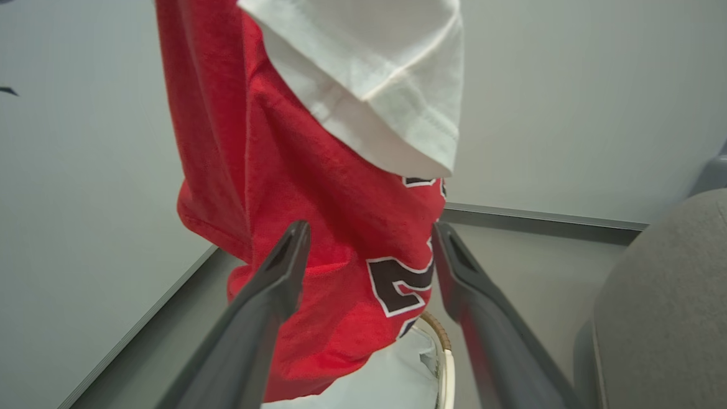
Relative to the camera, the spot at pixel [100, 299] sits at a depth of 19 inches.
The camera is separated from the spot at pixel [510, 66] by 19 inches.
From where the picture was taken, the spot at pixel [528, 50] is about 19 inches away.
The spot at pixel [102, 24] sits 17 inches from the camera.
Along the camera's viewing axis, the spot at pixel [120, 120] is 19 inches out.
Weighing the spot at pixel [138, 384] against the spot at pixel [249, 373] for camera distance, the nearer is the spot at pixel [249, 373].
